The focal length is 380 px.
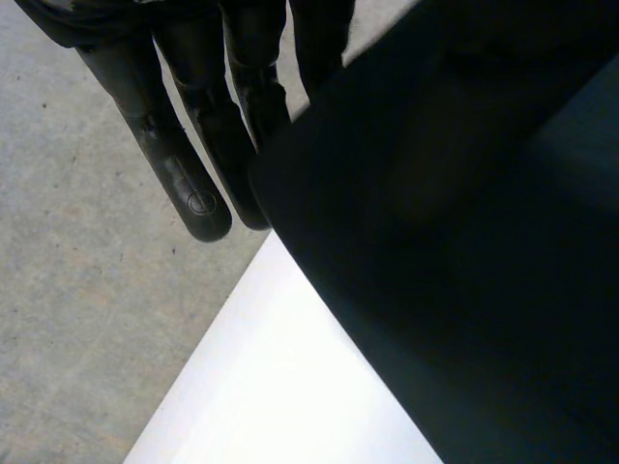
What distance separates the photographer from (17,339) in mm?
469

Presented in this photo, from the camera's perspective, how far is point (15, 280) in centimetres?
46.0

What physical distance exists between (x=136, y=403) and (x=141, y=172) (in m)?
0.32

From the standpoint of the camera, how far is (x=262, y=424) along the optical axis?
0.909ft

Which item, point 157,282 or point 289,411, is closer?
point 289,411

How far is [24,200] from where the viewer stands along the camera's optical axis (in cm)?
45.2

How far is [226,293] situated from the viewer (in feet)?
1.80

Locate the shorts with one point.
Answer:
(455, 252)

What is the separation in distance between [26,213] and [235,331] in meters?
0.29

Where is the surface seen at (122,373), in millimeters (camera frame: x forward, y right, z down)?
(516, -257, 190)

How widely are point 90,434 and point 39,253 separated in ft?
0.84

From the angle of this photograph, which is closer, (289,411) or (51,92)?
(289,411)

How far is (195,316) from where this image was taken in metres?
0.54

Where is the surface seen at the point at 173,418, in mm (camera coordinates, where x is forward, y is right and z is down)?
(449, -163, 218)

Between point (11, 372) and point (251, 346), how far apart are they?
338 mm

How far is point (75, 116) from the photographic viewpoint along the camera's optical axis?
460 millimetres

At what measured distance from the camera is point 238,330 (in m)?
0.43

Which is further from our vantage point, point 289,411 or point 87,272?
point 87,272
